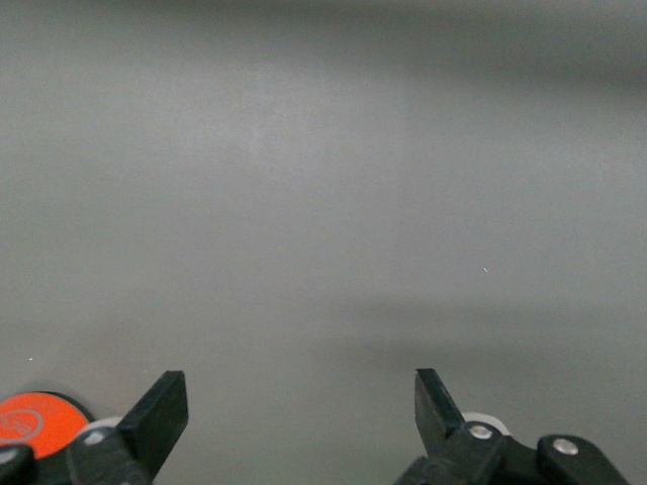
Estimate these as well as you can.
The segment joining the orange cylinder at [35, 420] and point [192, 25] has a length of 60.5 cm.
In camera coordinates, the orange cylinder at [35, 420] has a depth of 55.3 cm.
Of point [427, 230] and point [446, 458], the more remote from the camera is point [427, 230].
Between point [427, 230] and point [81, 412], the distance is 60.9 cm.
